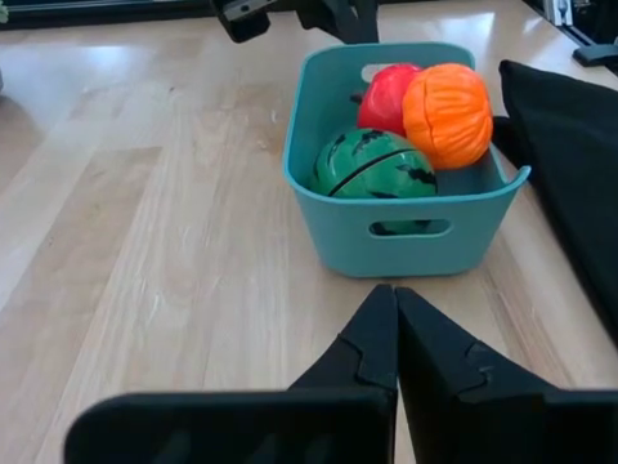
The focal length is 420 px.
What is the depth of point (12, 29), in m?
0.486
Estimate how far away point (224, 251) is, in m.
0.226
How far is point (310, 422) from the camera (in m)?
0.036
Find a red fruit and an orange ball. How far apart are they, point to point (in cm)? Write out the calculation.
Red fruit: pixel (380, 108), depth ≈ 23.0 cm
Orange ball: pixel (447, 105), depth ≈ 19.4 cm
Difference across the image ≈ 3.1 cm
Depth difference = 23.0 − 19.4 = 3.6 cm
Straight-line distance = √(difference across the image² + depth difference²) = √(3.1² + 3.6²) = 4.8 cm
